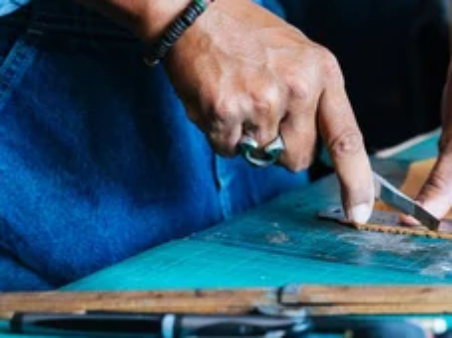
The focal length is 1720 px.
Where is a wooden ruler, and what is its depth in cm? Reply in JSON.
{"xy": [305, 297], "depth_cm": 71.1}
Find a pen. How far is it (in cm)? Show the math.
Pixel: (188, 325)
Opposite edges: (8, 325), (443, 325)
Apparent span = 443 − 8 = 435 px
Actual span ≈ 17.2 cm
Distance from the camera = focal length × actual span ÷ apparent span = 1720 × 17.2 ÷ 435 = 68.0 cm
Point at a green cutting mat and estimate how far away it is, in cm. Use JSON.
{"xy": [327, 259], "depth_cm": 80.5}
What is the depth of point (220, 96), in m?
0.784
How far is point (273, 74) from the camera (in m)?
0.788
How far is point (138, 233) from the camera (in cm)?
90.6
